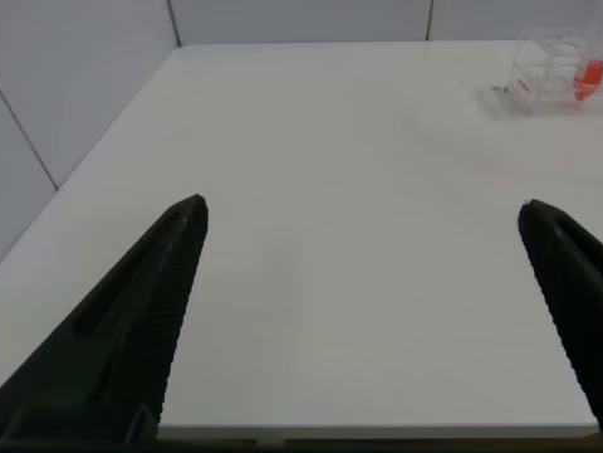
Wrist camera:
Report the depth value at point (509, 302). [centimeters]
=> The camera is 26.7 cm from point (509, 302).
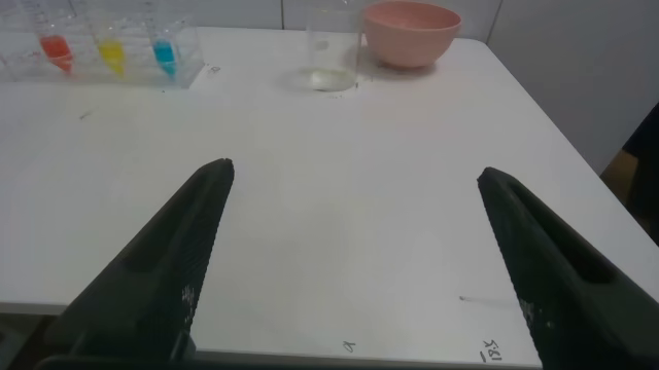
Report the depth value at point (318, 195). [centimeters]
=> The camera is 31.5 cm from point (318, 195).
